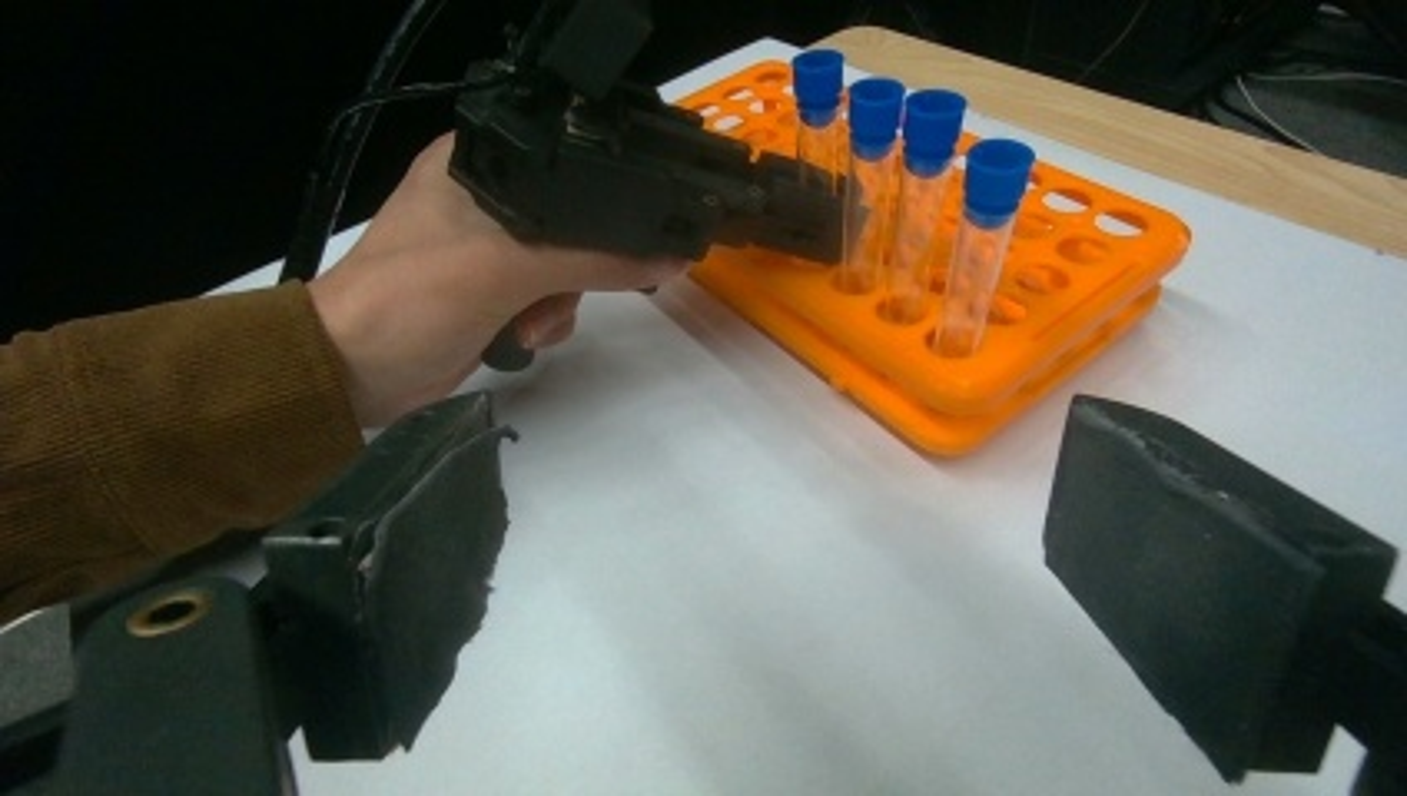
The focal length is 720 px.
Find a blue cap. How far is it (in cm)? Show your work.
Position in the image: (877, 91)
Opposite edges: (877, 77), (877, 157)
Apparent span = 157 - 77 = 80 px
Actual span: about 2.2 cm
Distance from the camera = focal length * actual span / apparent span = 720 * 2.2 / 80 = 19.8 cm
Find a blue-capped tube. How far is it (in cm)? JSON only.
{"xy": [1000, 157], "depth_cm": 18.6}
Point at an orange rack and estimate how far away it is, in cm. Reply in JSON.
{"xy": [1096, 240], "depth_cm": 25.8}
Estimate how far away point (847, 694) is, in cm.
21.1
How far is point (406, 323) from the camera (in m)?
0.229
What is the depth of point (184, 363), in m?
0.215
